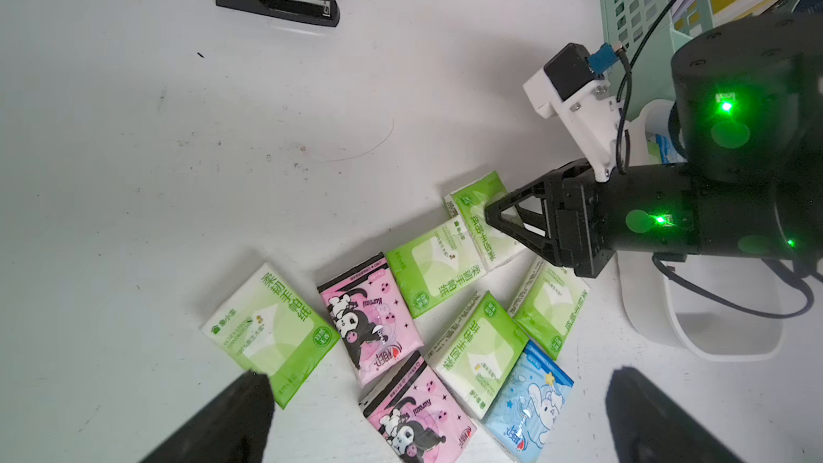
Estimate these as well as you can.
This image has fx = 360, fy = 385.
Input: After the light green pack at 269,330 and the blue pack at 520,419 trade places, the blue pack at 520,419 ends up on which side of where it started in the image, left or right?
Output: Left.
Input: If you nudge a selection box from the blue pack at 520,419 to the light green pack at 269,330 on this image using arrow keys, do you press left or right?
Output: Left.
